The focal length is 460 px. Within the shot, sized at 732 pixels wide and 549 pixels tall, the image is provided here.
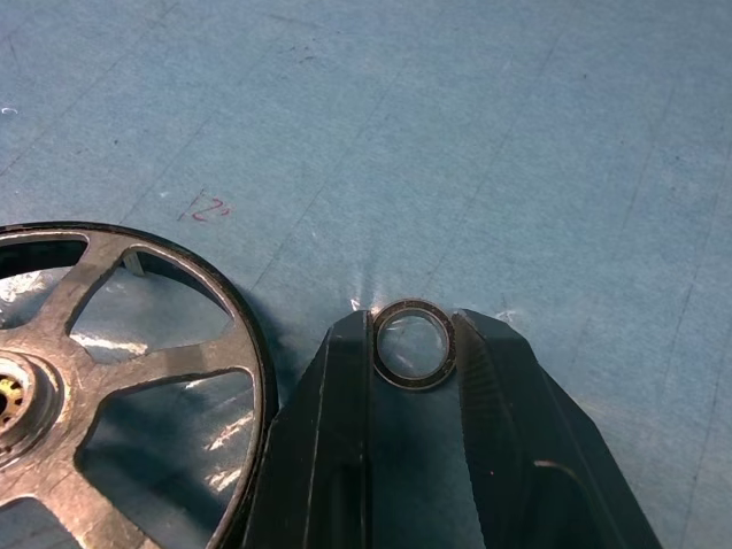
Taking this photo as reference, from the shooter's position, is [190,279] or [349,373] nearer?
[349,373]

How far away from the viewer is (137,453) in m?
0.09

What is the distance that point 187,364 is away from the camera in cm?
8.8

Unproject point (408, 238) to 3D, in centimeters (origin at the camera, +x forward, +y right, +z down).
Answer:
(12.1, 1.1, -1.0)

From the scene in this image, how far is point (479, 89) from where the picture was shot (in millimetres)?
147

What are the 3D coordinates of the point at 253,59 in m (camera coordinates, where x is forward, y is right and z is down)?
(0.147, -0.037, -0.071)

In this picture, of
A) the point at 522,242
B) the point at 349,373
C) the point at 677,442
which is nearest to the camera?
the point at 349,373

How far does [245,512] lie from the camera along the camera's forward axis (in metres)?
0.08

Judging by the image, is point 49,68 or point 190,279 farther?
point 49,68

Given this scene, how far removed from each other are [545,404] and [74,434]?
7.9 centimetres

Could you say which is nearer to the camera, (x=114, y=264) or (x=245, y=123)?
(x=114, y=264)

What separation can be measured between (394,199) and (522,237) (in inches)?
1.41

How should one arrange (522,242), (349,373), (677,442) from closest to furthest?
(349,373) < (677,442) < (522,242)

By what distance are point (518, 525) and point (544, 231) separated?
81 mm

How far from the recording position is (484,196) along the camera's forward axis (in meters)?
0.13

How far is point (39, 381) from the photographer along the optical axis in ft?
0.26

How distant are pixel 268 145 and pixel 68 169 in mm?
55

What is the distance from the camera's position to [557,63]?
155 millimetres

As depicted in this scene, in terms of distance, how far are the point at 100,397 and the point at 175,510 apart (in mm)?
26

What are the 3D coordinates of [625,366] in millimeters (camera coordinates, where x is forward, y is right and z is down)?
(107, 61, 22)

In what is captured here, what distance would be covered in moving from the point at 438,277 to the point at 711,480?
0.236 ft

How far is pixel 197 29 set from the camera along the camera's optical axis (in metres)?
0.15

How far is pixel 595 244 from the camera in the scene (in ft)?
0.40
